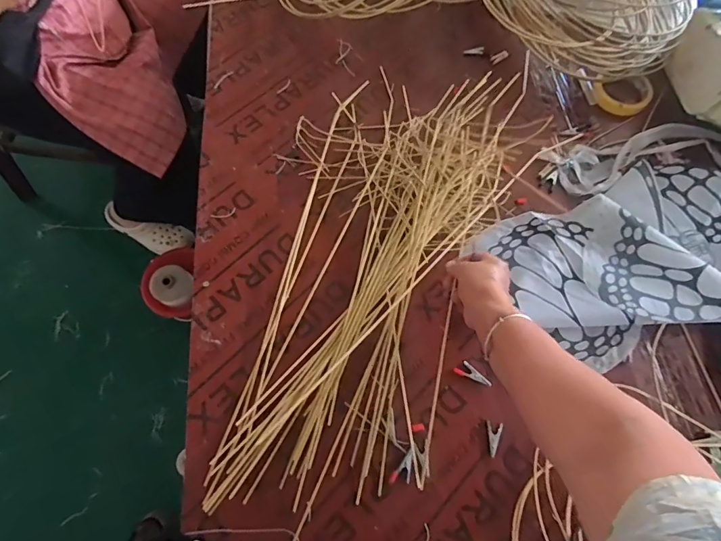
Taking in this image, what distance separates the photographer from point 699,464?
12.17 inches

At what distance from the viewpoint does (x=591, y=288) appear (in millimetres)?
601

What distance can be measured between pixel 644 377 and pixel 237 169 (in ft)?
2.09

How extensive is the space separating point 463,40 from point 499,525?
805 millimetres

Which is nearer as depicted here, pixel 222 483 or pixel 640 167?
pixel 222 483

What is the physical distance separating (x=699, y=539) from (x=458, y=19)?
89.0 cm

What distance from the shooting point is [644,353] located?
58.6 cm

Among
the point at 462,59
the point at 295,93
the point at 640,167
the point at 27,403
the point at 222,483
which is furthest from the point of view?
the point at 27,403

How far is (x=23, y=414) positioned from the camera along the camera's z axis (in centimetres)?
117.3

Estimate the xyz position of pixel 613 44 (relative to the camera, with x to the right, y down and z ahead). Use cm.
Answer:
(38.9, -34.6, 68.1)

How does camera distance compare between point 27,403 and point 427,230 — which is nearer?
point 427,230

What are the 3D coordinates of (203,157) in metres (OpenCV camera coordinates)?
(-0.243, -0.175, 0.688)

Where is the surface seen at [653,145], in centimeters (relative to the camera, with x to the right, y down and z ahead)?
(47.6, -20.3, 72.3)

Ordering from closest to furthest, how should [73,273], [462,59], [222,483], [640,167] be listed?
[222,483]
[640,167]
[462,59]
[73,273]

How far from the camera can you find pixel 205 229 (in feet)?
2.09

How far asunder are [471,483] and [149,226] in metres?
1.11

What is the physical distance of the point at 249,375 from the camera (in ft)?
1.86

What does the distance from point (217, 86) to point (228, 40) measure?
10.8cm

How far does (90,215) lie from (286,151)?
1.22 meters

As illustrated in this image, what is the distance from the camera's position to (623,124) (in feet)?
2.46

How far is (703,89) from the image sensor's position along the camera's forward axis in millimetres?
676

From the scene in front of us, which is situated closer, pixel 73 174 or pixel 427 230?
pixel 427 230

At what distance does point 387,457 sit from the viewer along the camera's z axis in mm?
529
